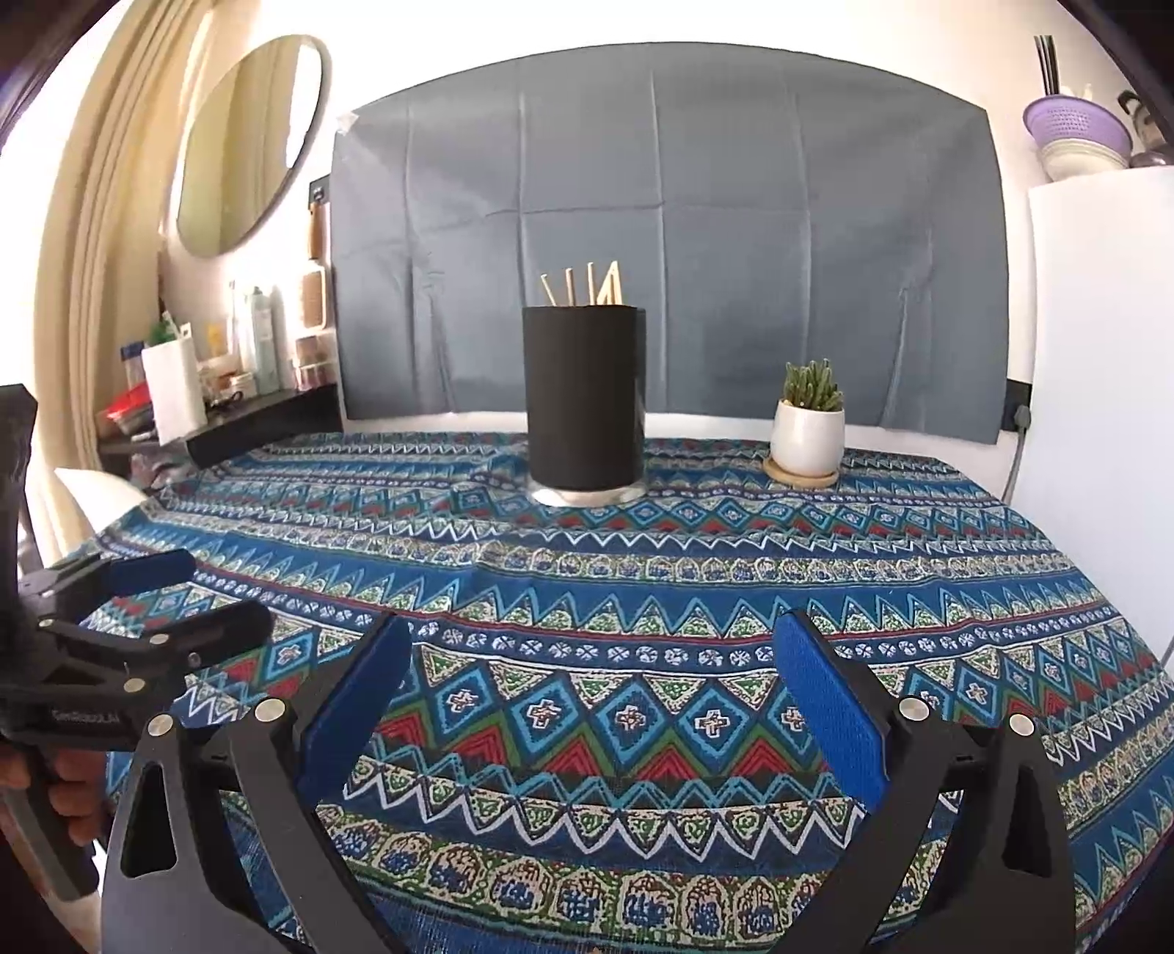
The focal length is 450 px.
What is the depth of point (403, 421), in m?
0.739
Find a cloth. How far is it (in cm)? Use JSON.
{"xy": [593, 763], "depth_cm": 15.1}
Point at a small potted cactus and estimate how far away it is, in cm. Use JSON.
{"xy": [808, 419], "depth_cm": 38.8}
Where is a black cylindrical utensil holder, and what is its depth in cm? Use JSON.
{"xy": [585, 356], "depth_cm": 34.0}
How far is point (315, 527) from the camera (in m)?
0.337
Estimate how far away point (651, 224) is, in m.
0.548
